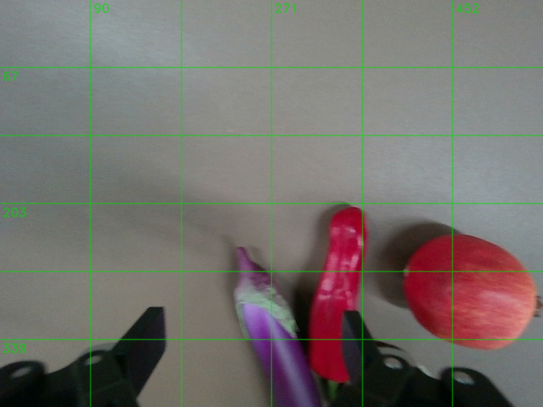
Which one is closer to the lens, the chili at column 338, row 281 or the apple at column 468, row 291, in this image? the apple
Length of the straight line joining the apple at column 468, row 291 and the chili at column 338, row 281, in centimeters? 8.1cm
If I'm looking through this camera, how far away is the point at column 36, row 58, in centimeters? 23.0cm
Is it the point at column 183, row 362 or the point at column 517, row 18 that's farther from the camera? the point at column 183, row 362
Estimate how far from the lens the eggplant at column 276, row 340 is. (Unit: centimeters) 24.2cm
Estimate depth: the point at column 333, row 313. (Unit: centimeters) 24.0cm
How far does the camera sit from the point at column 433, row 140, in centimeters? 23.9cm
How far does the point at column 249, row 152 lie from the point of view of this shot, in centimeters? 24.3cm
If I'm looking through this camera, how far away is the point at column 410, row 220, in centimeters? 25.2cm
